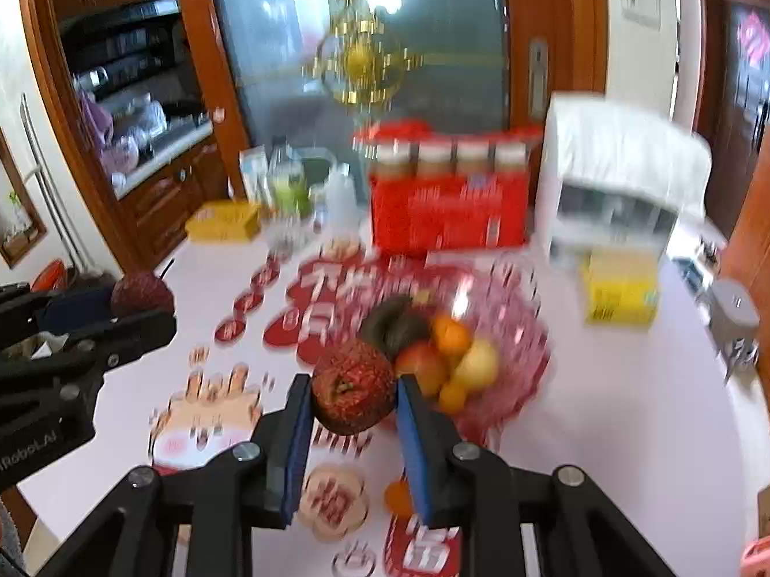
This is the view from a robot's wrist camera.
Question: Can you tell me whether the bumpy red fruit near column 351, row 380 or the yellow tissue box near column 220, row 221 is smaller in real life?
Answer: bumpy red fruit

Question: Which way along the image's horizontal axis does the bumpy red fruit near column 351, row 380 need to go to meet the yellow tissue box near column 220, row 221? Reply with left or right.
Answer: left

Question: The bumpy red fruit near column 351, row 380 stays put; to reach it, must the yellow tissue box near column 220, row 221 move farther from the camera or closer to it?
Answer: closer

Question: Image-space vertical direction needed to move the bumpy red fruit near column 351, row 380 onto the yellow tissue box near column 220, row 221: up or down?
Answer: up

